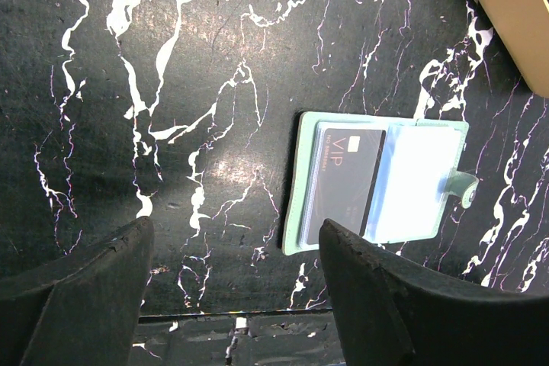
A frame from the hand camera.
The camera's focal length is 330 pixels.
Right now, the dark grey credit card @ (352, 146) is 12.1cm from the gripper tips.
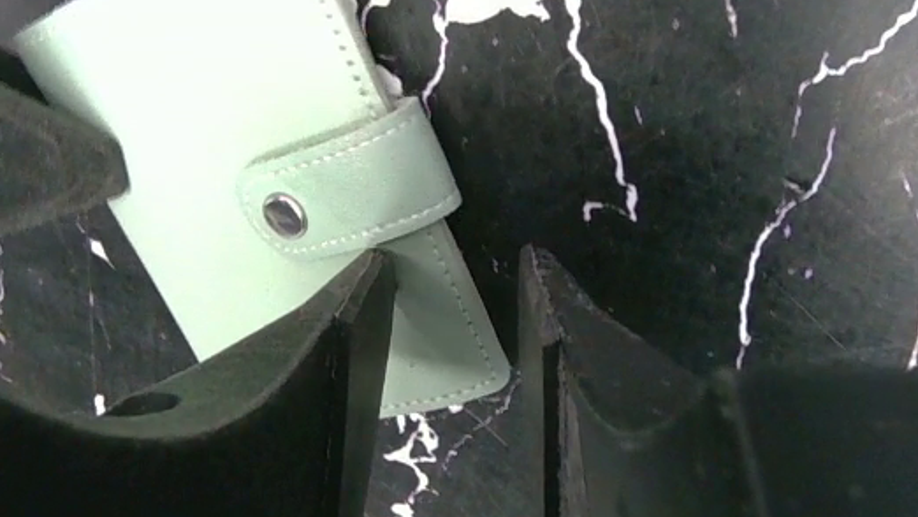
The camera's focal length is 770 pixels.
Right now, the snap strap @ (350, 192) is 2.4cm from the gripper tips.
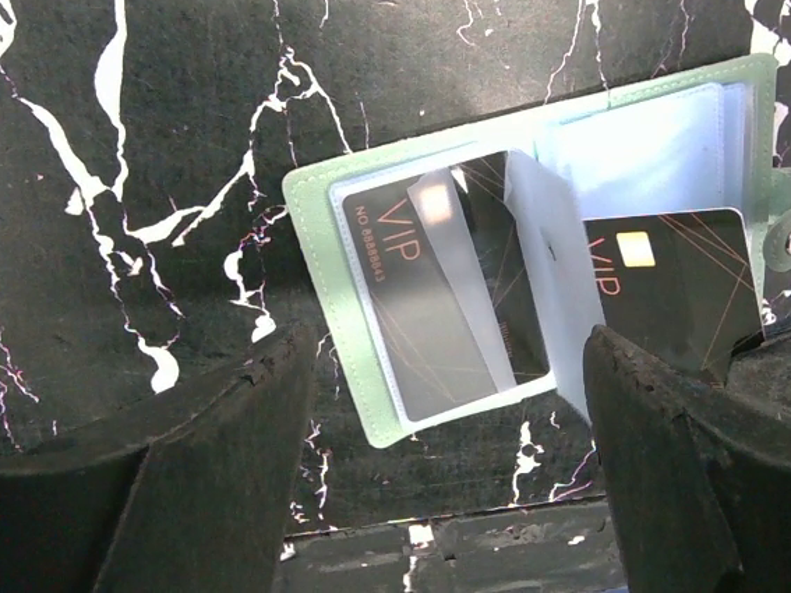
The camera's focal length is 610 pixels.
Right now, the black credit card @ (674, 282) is 6.1cm from the gripper tips.
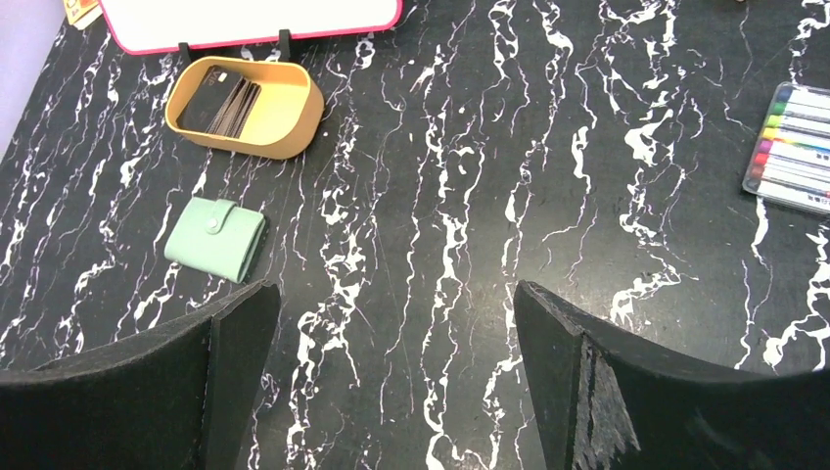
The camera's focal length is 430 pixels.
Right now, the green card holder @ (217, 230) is 37.8cm from the gripper tips.
